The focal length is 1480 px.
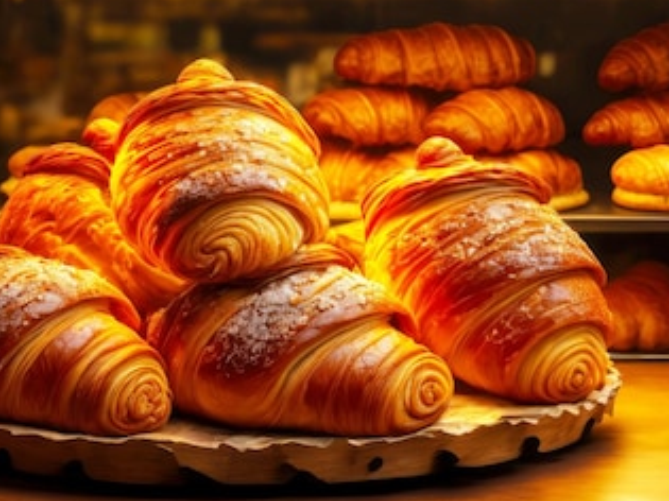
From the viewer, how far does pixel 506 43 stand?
83.5 inches

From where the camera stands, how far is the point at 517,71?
214cm

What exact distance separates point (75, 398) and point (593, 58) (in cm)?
96

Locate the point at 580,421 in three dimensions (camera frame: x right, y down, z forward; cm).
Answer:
(29, 20, 174)

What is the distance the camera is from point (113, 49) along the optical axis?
2112 mm

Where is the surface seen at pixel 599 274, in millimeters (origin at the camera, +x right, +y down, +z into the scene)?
(316, 29, 1769)

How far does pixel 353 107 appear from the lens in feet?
7.03

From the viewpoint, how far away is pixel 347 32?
213 centimetres

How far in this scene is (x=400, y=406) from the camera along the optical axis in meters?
1.58

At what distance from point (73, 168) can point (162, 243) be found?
37cm

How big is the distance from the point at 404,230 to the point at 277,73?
0.45 metres

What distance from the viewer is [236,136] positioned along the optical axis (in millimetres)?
1688

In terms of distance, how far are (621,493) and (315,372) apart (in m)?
0.36

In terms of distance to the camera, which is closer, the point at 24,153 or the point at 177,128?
the point at 177,128

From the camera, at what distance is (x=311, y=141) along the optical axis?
182cm

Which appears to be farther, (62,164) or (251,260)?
(62,164)

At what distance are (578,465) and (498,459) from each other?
0.10 metres

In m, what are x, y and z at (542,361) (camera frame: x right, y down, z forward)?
(0.24, 0.13, 1.71)

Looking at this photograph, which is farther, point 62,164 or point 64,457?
point 62,164

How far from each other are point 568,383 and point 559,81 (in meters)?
0.58

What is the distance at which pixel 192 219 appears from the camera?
5.29ft
